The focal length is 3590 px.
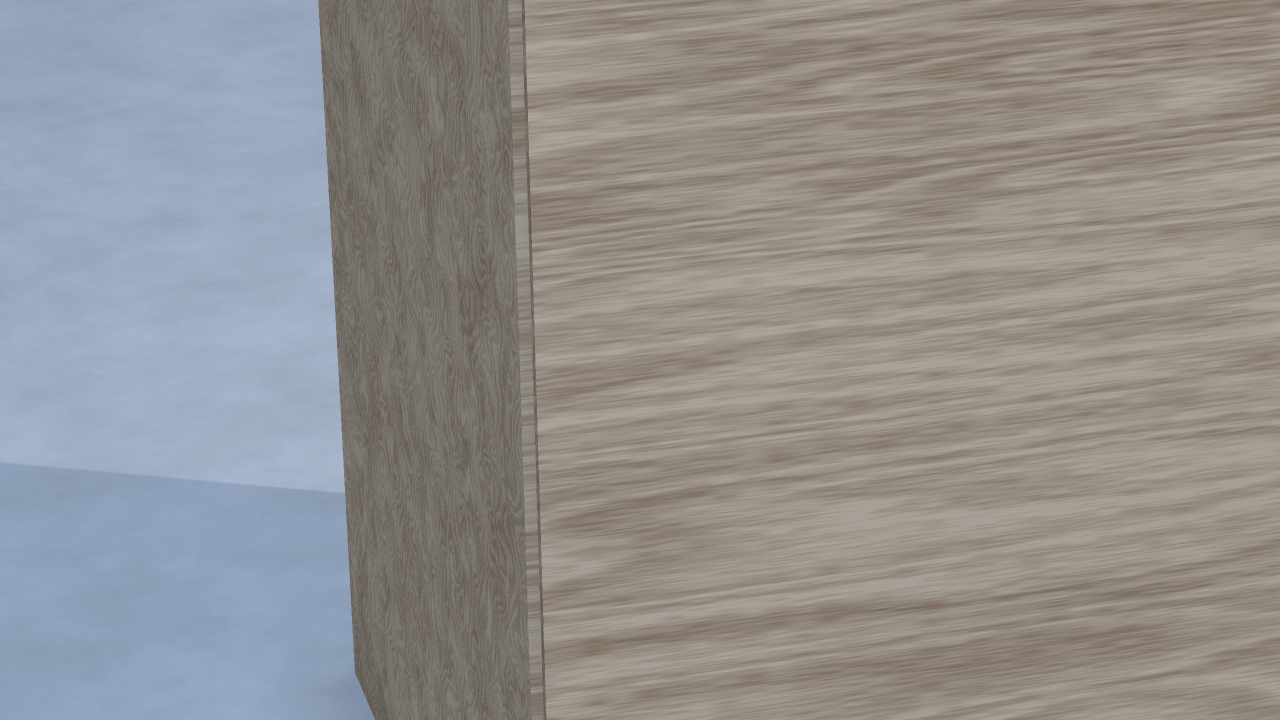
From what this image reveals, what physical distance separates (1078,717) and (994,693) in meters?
0.03

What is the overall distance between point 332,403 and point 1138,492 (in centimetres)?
60.4

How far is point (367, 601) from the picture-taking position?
1.32 metres

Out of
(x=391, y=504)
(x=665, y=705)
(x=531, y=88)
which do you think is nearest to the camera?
(x=531, y=88)

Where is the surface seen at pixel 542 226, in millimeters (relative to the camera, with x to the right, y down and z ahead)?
(-27, -37, 987)

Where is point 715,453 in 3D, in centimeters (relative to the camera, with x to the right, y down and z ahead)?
(2.2, 2.7, 102.9)

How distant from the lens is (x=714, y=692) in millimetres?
1059

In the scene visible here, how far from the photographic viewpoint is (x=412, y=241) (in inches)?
45.04

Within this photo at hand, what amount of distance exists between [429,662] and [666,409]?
0.22m

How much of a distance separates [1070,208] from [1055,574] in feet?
0.38

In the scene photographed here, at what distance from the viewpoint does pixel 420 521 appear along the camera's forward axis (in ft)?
3.91

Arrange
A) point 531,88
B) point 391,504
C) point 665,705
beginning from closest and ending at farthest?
point 531,88 < point 665,705 < point 391,504

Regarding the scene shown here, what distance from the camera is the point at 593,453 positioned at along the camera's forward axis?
1018 mm

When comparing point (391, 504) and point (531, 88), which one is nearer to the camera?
point (531, 88)

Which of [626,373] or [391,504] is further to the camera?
[391,504]

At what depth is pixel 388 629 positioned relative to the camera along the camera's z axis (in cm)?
128.3

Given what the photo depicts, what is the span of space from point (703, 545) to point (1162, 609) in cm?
15.1

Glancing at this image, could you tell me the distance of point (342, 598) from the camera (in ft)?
4.69

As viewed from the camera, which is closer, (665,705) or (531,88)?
(531,88)

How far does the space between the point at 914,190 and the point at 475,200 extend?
0.13 meters

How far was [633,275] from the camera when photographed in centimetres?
100.0

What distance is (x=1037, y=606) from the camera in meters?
1.08

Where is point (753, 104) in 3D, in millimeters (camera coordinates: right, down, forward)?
(31, -70, 990)
